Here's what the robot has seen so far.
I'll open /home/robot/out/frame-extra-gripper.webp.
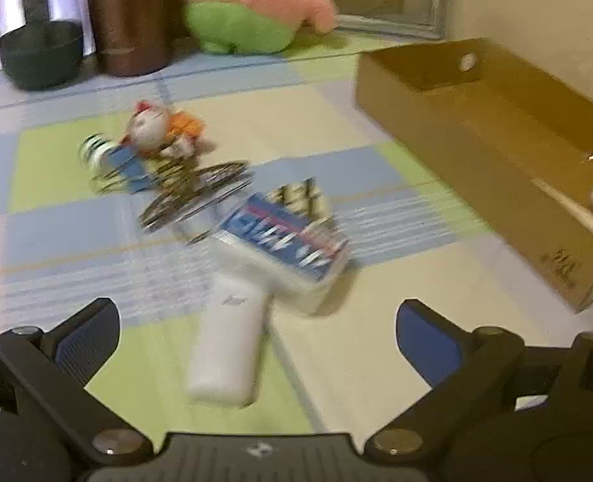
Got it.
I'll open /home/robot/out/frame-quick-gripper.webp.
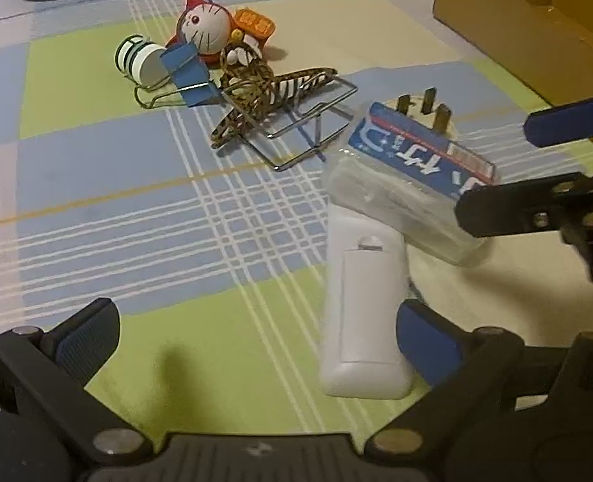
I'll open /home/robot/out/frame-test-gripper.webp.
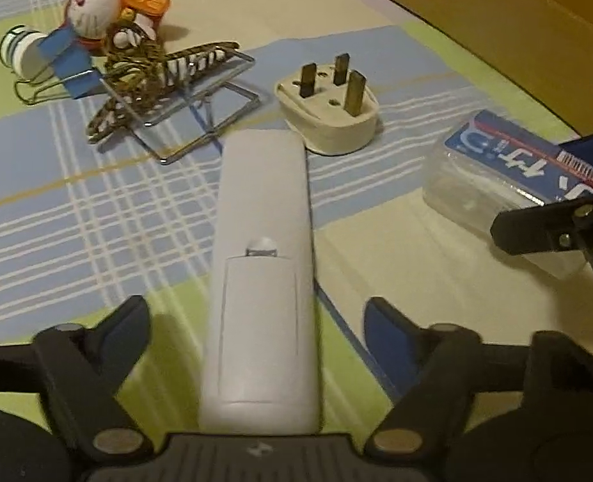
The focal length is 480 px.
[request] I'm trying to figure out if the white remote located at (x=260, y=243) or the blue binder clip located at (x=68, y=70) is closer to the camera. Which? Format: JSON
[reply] {"answer": "white remote"}
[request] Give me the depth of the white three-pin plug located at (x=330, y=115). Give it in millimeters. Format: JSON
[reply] {"answer_mm": 223}
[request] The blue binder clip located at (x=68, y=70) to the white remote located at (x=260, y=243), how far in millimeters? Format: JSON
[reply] {"answer_mm": 158}
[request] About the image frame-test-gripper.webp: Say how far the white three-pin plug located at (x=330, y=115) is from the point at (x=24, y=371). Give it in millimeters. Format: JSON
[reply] {"answer_mm": 179}
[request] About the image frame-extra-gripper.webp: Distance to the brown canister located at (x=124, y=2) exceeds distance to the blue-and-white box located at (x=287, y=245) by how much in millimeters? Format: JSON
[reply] {"answer_mm": 190}
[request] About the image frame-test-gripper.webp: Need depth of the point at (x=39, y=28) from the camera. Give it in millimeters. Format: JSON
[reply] {"answer_mm": 299}
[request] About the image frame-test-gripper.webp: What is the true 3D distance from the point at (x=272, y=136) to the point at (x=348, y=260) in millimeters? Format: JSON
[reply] {"answer_mm": 74}
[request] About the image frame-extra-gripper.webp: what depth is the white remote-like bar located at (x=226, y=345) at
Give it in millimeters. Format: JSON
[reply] {"answer_mm": 278}
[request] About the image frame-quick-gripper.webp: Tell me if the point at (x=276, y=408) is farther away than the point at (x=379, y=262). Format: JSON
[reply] {"answer": false}
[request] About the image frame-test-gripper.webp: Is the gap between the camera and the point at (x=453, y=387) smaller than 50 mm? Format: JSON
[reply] {"answer": false}
